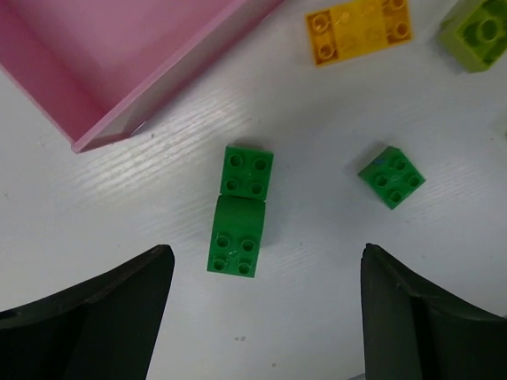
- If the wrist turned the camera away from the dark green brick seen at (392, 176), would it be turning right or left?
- left
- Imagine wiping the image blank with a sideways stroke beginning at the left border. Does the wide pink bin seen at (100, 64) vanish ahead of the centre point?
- yes
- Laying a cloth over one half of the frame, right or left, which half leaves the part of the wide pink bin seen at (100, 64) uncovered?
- right
